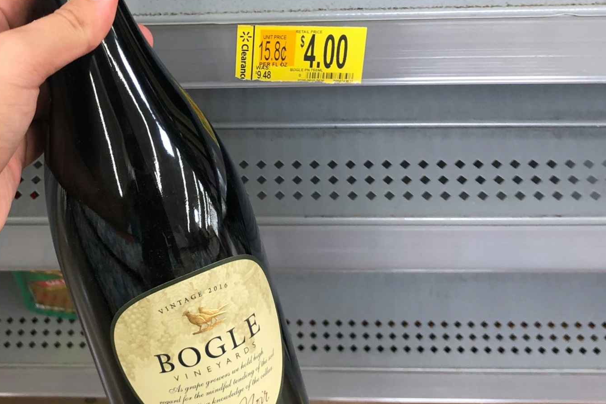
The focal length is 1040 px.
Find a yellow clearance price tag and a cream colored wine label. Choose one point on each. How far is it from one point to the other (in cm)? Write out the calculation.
Yellow clearance price tag: pixel (300, 53), depth ≈ 50.4 cm
Cream colored wine label: pixel (206, 354), depth ≈ 51.0 cm
Gap across the image ≈ 15.4 cm
Depth gap = 51.0 - 50.4 = 0.6 cm
Total distance = sqrt(gap across the image^2 + depth gap^2) = sqrt(15.4^2 + 0.6^2) = 15.4 cm
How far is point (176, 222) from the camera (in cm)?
52.9
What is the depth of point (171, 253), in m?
0.53
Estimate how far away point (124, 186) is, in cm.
53.2
